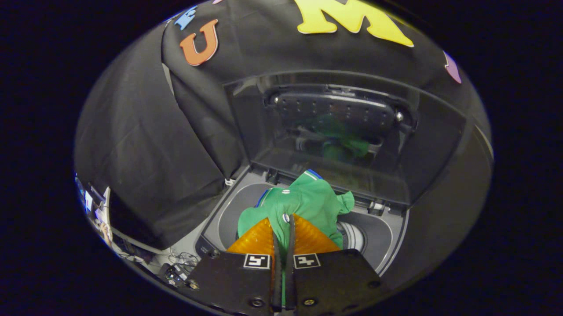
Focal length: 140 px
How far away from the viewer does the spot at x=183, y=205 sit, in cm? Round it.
92 cm.
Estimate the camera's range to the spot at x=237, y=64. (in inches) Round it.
17 in.
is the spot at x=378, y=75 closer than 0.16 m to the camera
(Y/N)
N.
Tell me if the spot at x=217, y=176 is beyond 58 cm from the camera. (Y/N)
Y.
